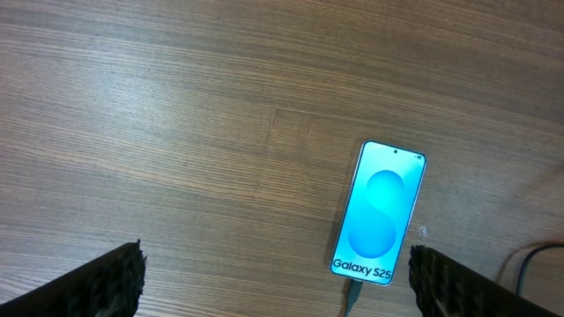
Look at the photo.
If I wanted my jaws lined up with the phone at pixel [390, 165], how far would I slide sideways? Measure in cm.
For the phone at pixel [390, 165]: 11.3 cm right.
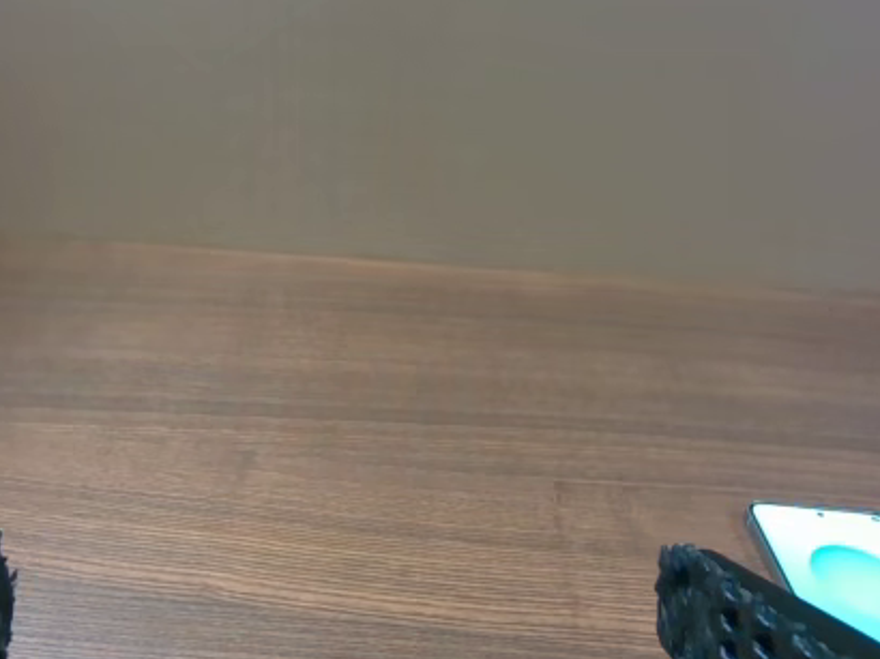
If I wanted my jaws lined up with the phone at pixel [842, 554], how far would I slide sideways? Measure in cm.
For the phone at pixel [842, 554]: 23.3 cm right.
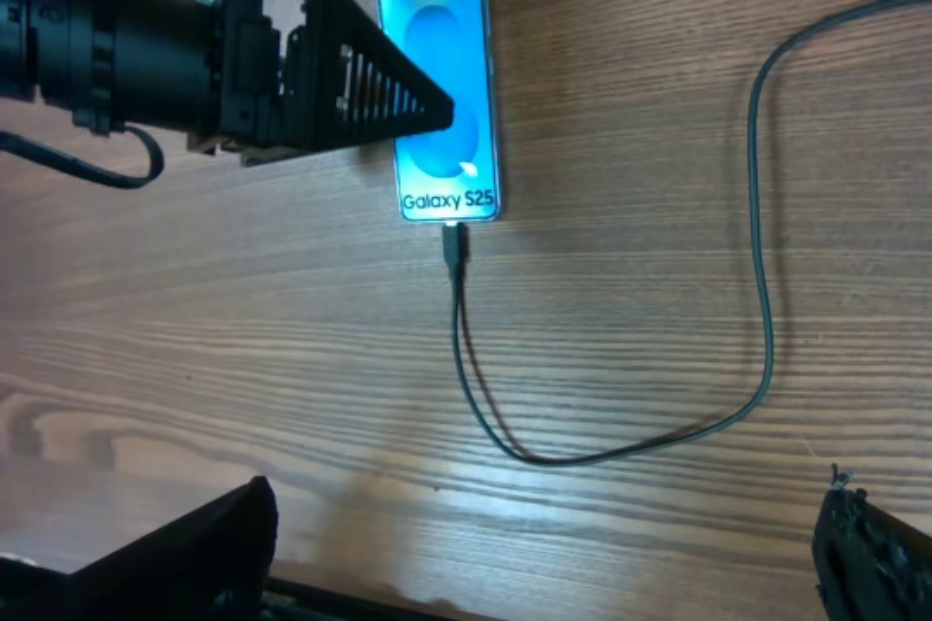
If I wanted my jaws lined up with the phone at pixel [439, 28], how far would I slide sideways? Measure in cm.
For the phone at pixel [439, 28]: 6.3 cm left.
